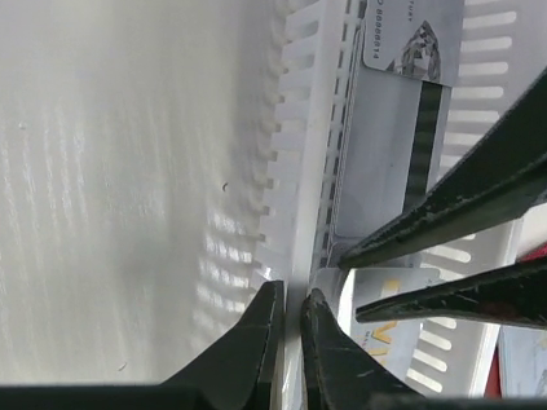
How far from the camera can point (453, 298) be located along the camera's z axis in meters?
0.139

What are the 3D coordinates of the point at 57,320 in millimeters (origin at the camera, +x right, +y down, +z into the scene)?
(-66, 35, 154)

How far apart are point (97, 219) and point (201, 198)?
0.112ft

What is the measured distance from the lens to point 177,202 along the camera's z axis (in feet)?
0.551

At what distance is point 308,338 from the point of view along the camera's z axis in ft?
0.335

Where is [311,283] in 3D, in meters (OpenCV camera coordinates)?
(0.011, 0.023, 0.143)

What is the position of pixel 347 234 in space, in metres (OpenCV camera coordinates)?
(0.028, 0.012, 0.194)

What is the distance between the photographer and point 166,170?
6.49 inches

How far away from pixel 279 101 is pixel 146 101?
4.5 centimetres

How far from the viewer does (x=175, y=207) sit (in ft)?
0.551

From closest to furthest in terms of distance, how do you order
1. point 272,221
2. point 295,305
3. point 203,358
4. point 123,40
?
point 203,358 → point 295,305 → point 123,40 → point 272,221

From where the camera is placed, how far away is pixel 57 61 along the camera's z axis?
0.145 m

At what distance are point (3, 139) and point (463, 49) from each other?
0.534 feet

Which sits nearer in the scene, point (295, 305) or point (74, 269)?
point (295, 305)

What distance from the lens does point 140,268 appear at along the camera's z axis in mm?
165

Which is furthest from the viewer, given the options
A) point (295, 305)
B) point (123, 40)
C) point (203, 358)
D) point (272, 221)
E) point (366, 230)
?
point (366, 230)

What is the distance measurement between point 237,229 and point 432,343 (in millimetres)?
97

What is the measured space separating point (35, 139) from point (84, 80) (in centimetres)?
2.2

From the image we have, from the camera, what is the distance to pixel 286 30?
0.567 ft

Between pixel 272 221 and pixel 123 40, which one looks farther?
pixel 272 221

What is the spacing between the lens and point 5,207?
0.143 m
